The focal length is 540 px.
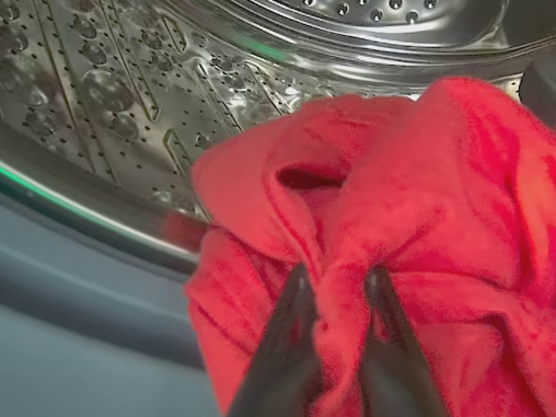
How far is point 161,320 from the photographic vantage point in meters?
0.167

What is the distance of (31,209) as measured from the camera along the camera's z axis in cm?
17.0

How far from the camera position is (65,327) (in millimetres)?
152

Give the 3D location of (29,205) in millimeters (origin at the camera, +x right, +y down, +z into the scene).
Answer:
(-75, -1, 170)

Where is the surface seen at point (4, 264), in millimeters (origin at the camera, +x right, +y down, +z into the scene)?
(-75, 16, 156)

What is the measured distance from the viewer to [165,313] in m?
0.169

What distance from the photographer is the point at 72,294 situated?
16.0 cm

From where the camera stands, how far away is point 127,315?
0.162 metres

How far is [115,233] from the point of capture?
0.584 feet

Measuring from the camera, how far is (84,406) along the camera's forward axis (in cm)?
13.8

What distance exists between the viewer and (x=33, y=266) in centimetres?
16.0
